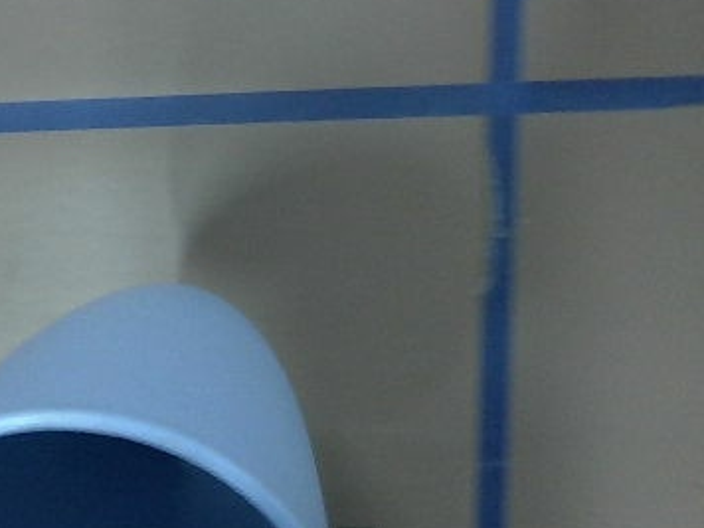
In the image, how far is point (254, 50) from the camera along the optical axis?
0.30 meters

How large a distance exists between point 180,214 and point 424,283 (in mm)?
86

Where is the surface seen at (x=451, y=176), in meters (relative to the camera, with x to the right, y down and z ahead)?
(0.033, -0.029, 0.311)

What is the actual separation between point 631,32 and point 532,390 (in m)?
0.12

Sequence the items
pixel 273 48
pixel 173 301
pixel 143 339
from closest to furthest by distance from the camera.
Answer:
pixel 143 339
pixel 173 301
pixel 273 48

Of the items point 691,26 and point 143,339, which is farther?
point 691,26

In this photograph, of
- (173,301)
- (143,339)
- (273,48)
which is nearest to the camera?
(143,339)

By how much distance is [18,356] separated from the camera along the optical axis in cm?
17.6

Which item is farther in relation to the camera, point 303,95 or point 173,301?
point 303,95

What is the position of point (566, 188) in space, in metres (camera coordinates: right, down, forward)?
(0.070, -0.025, 0.312)

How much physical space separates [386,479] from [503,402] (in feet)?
0.16

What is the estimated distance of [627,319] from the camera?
1.048ft

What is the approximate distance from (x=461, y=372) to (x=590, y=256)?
2.27 inches

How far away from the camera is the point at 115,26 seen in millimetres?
302

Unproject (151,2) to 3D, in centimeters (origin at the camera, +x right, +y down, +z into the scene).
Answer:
(-6.6, -8.7, 30.1)

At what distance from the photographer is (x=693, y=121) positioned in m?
0.31

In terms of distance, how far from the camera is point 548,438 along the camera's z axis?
0.33m

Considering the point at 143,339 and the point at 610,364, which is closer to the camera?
the point at 143,339

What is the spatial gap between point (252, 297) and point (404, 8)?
0.356 feet

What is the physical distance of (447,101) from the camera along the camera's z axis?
0.31 metres

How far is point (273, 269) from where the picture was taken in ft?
1.04

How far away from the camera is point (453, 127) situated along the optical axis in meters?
0.31

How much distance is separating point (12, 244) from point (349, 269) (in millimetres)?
117
